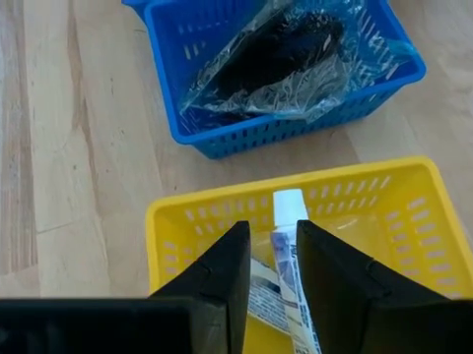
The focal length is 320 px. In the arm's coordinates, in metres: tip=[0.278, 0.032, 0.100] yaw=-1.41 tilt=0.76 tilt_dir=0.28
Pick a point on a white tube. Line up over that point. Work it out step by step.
White tube: at (284, 245)
Spot straight below the gripper: (273, 254)
Gap right in the image ≈ 0.005 m
Gap up in the image ≈ 0.003 m
Image right, in the arm's axes = (cos(yaw), sin(yaw)) = (cos(-1.41), sin(-1.41)) = (0.160, -0.987)
Image up, in the arm's axes = (-sin(yaw), cos(yaw)) = (0.987, 0.160)
Move = gap right * image right + gap up * image up = 0.005 * (0.160, -0.987) + 0.003 * (0.987, 0.160) = (0.004, -0.004) m
New position = tip + move = (0.278, 0.032) + (0.004, -0.004) = (0.282, 0.028) m
Distance to move = sqrt(0.004^2 + (-0.004)^2) = 0.006 m
Lined up before the move (within 0.02 m)? 0.006 < 0.02, so yes
